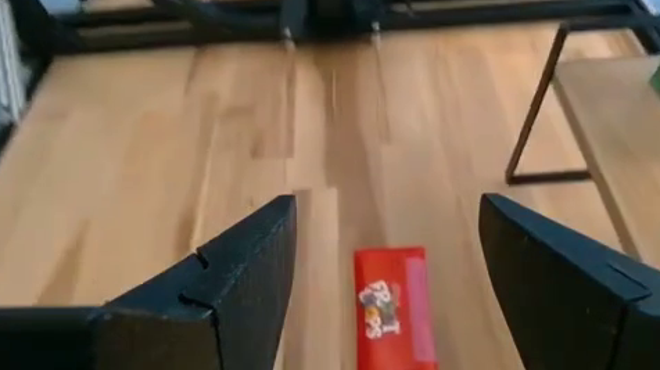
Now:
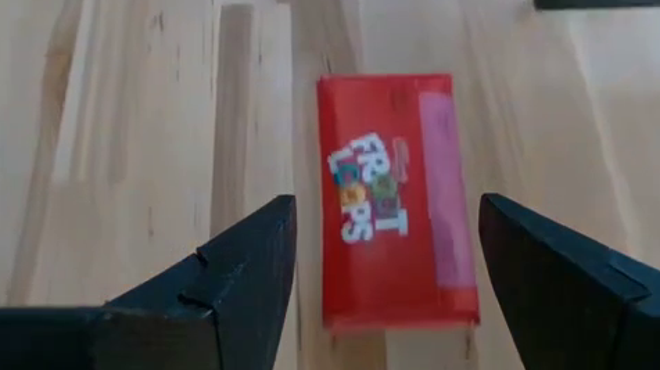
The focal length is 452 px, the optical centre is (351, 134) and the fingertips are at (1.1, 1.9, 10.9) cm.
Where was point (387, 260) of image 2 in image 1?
[389, 346]
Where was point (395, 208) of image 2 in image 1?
[393, 320]
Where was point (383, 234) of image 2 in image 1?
[387, 333]
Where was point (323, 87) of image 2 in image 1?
[356, 256]
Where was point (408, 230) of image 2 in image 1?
[399, 331]
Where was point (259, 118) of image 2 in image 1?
[317, 267]
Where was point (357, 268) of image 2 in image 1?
[373, 351]
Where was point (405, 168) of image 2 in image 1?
[398, 299]
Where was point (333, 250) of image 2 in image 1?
[362, 342]
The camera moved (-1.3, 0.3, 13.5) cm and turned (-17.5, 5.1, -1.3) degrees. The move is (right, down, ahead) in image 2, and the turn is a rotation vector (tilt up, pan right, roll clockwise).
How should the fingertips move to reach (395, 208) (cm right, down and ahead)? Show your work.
In image 1: (393, 320)
Lens distortion: small
With the camera's turn undone = (393, 320) rotated by (17.5, -5.1, 1.3) degrees = (348, 172)
Shift in x = 348 - 395 = -47 px
Pixels from centre = 348 - 351 = -3 px
Depth = (focal length * move right - pixels from centre * move ahead) / shift = (452 * (-1.3) - (-3) * 13.5) / (-47) = (-587.6 - (-40.5)) / (-47) = -547.1 / (-47) = 11.6 cm
Right of the camera = (x - centre x) * depth / focal length = (395 - 351) * 11.6 / 452 = 1.1 cm
Down from the camera = (y - centre y) * depth / focal length = (208 - 134) * 11.6 / 452 = 1.9 cm
From the fingertips = (right, down, depth) - fingertips = (1.1, 1.9, 11.6) - (1.1, 1.9, 10.9) = (0.0, 0.0, 0.7) cm
Would closing now pinch that exact spot? maybe
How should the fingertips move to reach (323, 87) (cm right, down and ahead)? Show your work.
In image 1: (356, 256)
Lens distortion: small
With the camera's turn undone = (356, 256) rotated by (17.5, -5.1, 1.3) degrees = (315, 115)
Shift in y = 115 - 87 = 28 px
Pixels from centre = 115 - 134 = -19 px
Depth = (focal length * move down - pixels from centre * move ahead) / shift = (452 * 0.3 - (-19) * 13.5) / 28 = (135.6 - (-256.5)) / 28 = 392.1 / 28 = 14.0 cm
Right of the camera = (x - centre x) * depth / focal length = (323 - 351) * 14.0 / 452 = -0.9 cm
Down from the camera = (y - centre y) * depth / focal length = (87 - 134) * 14.0 / 452 = -1.5 cm
From the fingertips = (right, down, depth) - fingertips = (-0.9, -1.5, 14.0) - (1.1, 1.9, 10.9) = (-2.0, -3.4, 3.1) cm
Would closing now pinch that exact spot? no
